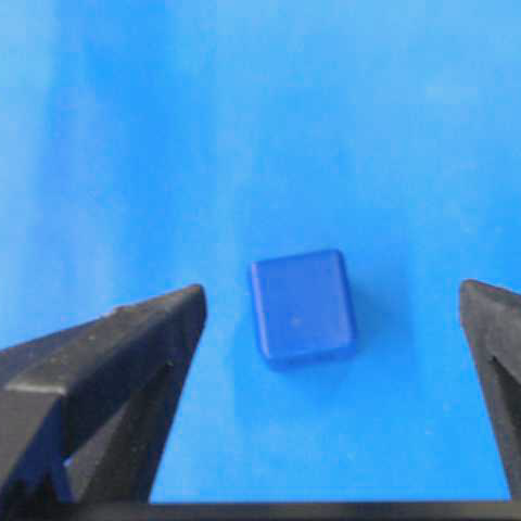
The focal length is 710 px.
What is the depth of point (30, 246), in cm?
32.9
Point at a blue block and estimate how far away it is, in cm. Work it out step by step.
Location: (306, 322)
Edges: (294, 256), (311, 359)
Size in the image = √((311 - 294)² + (359 - 256)²) = 104 px
Real size ≈ 4.2 cm
Distance = focal length · real size / size in the image = 710 · 4.2 / 104 = 28.7 cm
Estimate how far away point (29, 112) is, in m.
0.350
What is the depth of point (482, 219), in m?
0.329
